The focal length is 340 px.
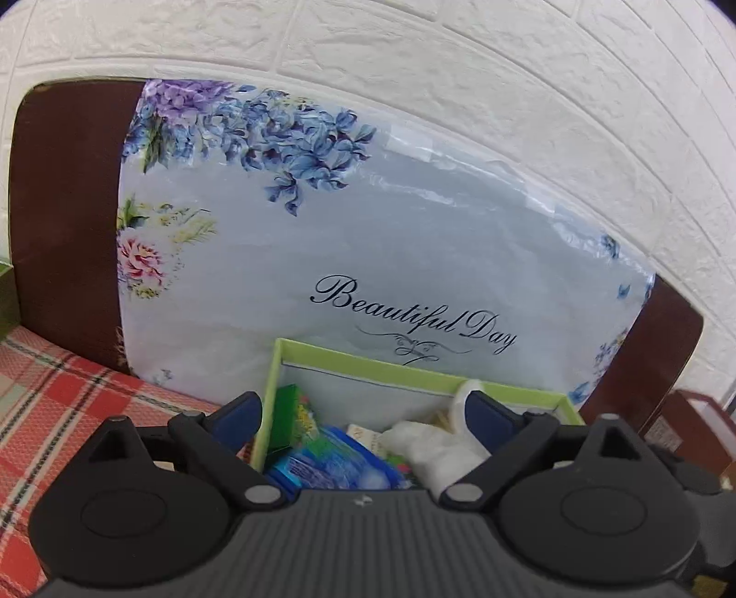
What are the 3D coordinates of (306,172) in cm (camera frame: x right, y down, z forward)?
(-3.5, -8.6, 19.8)

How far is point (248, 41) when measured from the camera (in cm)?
17.0

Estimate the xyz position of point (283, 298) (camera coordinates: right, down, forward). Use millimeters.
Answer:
(-56, -9, 236)

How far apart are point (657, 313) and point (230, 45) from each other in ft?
1.570

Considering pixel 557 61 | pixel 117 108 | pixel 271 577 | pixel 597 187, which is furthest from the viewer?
pixel 597 187

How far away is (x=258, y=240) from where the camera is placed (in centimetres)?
21.5

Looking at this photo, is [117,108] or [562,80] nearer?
[117,108]

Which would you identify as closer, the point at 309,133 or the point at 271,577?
the point at 271,577

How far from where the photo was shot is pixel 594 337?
0.281 meters

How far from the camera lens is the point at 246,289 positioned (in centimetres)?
23.0

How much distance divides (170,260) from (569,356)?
1.164ft

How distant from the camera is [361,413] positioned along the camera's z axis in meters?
0.273

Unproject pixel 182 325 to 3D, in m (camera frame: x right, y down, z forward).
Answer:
(-0.140, 0.012, 0.240)

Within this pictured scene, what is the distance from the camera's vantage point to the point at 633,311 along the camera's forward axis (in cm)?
27.4

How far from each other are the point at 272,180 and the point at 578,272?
249 millimetres

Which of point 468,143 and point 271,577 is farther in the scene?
point 468,143

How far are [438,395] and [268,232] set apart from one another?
0.181 meters

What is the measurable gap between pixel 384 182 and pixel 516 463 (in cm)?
18.2

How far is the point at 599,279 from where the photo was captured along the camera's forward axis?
25.1 cm

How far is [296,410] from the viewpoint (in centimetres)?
23.3

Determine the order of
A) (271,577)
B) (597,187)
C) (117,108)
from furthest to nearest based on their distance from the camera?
(597,187) > (117,108) > (271,577)

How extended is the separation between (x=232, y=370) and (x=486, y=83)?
298mm

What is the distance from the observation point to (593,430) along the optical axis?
0.075 metres
